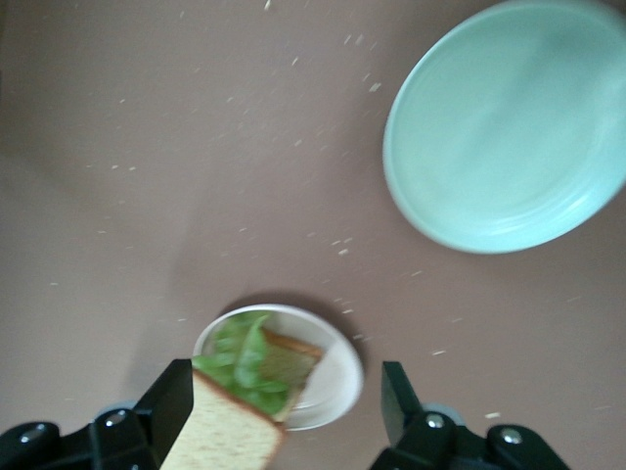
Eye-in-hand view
[request] left or right of the gripper, the mint-green plate at (505,144)?
(1) left
(2) right
[reply] (2) right
[request] Tell me how much farther the gripper must advance to line up with the mint-green plate at (505,144).
(1) 0.171 metres
(2) 0.775 metres
(3) 0.364 metres
(4) 0.080 metres
[reply] (1) 0.171 metres
[request] How far are you from the lettuce at (240,345)? Measure from the fingertips.
(1) 0.171 metres
(2) 0.281 metres
[reply] (2) 0.281 metres
[request] From the tips of the fingers, how far is it to the bread slice at (242,441)?
(1) 0.378 metres
(2) 0.241 metres
[reply] (2) 0.241 metres
[request] Looking at the wrist camera feed, what's the up/down separation between the mint-green plate at (505,144) and the gripper's pointing line?
(1) down: 0.120 metres
(2) up: 0.120 metres
[reply] (2) up: 0.120 metres
